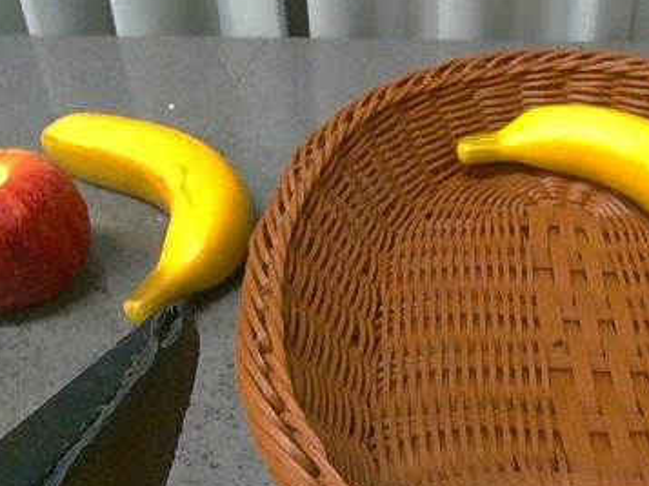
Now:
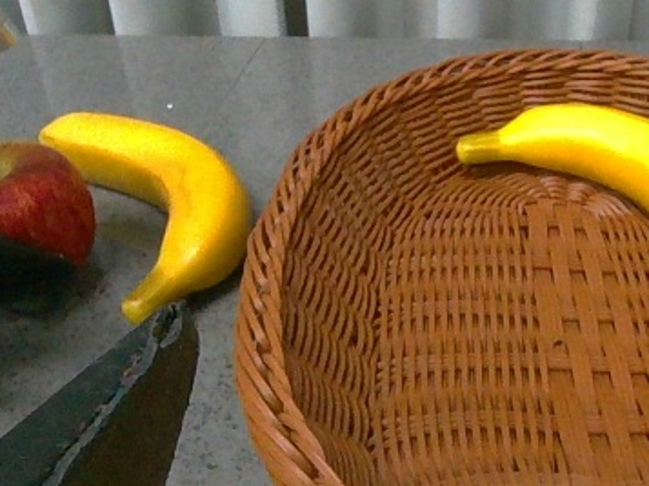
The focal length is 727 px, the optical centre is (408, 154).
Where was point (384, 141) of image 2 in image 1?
[385, 141]
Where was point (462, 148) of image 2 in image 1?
[463, 148]
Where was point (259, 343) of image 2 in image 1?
[260, 342]
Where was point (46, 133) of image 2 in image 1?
[48, 134]
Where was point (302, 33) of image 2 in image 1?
[304, 34]
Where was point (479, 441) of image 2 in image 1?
[479, 440]
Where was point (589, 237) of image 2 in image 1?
[590, 237]
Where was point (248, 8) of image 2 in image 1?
[249, 8]
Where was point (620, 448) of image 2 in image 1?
[620, 448]
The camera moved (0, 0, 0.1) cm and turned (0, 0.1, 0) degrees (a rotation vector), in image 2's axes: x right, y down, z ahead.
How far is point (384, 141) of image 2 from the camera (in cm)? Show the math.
Same point in image 1: (385, 141)
Lens distortion: small
Without the rotation = (385, 141) rotated by (0, -0.1, 0) degrees = (384, 141)
Parallax in x = 384 - 384 = 0 px, too small to triangulate
Depth ≈ 37.1 cm
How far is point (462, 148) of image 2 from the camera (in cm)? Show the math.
Same point in image 1: (463, 148)
Lens distortion: small
Without the rotation = (463, 148) rotated by (0, -0.1, 0) degrees = (462, 148)
Parallax in x = 462 - 462 = 0 px, too small to triangulate
Depth ≈ 38.7 cm
